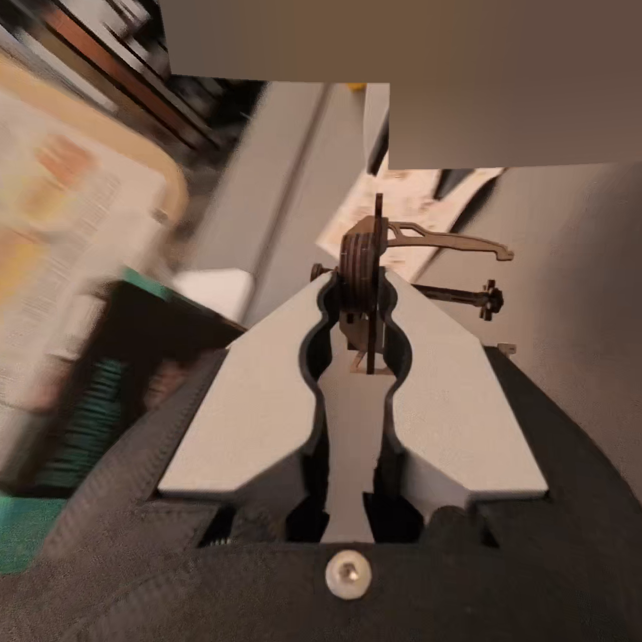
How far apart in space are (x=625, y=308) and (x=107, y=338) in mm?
360

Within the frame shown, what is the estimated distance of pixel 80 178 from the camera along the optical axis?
0.366 metres

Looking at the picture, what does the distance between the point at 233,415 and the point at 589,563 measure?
6.5 cm

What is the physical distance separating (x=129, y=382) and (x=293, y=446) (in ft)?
0.877

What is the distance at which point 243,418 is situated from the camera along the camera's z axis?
0.262ft

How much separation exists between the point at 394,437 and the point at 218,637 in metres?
0.039

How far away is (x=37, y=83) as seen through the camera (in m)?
0.358

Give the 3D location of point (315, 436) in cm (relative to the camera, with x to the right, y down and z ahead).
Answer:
(-0.1, 2.2, 7.5)

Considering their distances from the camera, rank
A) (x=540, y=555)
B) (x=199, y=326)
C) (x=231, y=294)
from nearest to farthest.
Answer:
(x=540, y=555) < (x=199, y=326) < (x=231, y=294)

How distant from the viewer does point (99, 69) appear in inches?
83.79

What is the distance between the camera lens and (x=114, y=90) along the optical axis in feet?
8.370

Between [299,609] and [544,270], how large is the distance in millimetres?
301

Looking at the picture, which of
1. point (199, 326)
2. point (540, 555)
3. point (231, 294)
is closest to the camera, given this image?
point (540, 555)

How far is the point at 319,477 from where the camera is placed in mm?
320

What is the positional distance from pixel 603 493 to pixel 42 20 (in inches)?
98.20

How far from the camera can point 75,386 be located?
276mm

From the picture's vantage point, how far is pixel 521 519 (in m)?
0.058

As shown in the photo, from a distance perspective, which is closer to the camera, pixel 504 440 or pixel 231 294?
pixel 504 440

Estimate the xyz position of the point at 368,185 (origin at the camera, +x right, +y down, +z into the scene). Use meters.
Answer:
(0.055, -0.152, 0.419)

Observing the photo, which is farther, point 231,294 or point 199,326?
point 231,294

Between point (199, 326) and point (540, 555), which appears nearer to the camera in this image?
point (540, 555)

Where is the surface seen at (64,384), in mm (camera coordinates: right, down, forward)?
(-164, 40, 271)

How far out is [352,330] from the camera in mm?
148
